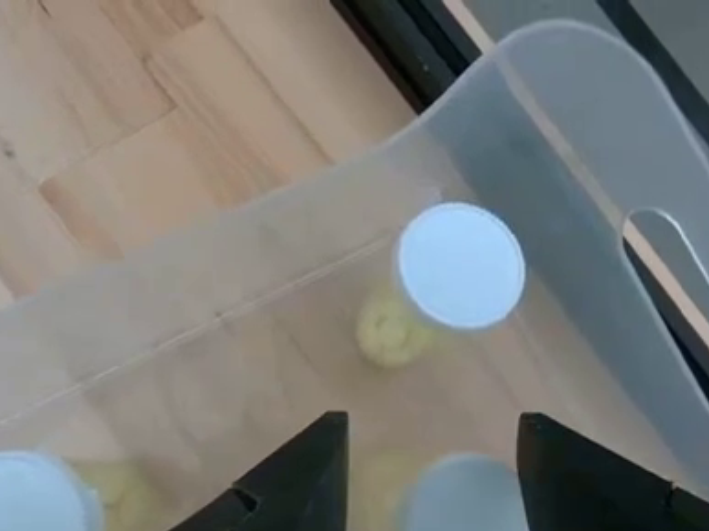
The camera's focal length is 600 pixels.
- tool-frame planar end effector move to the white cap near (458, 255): 4 millimetres right, then 28 millimetres up
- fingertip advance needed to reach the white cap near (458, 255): 21 millimetres
